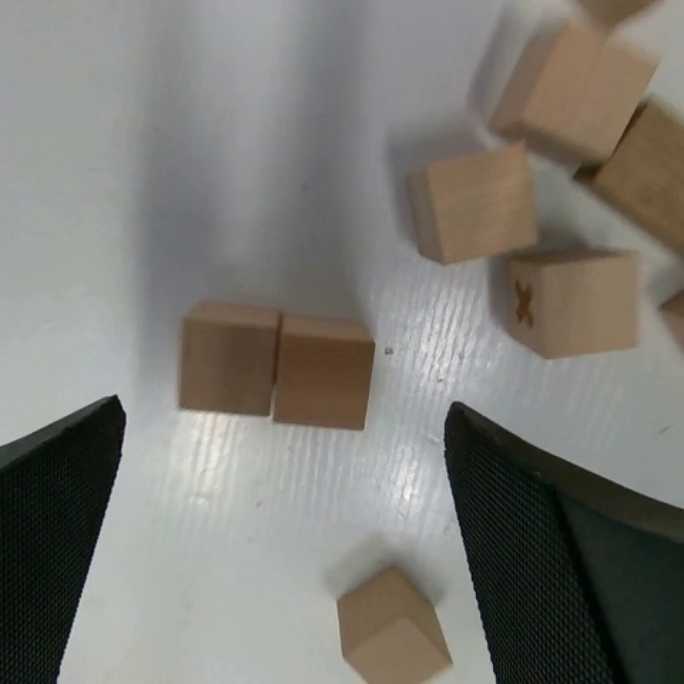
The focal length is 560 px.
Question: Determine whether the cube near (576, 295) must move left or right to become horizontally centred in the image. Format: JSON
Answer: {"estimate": "left"}

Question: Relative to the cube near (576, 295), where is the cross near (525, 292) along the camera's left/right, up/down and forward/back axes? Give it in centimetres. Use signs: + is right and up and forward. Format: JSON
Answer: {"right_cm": -1.1, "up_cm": 0.2, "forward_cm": 1.3}

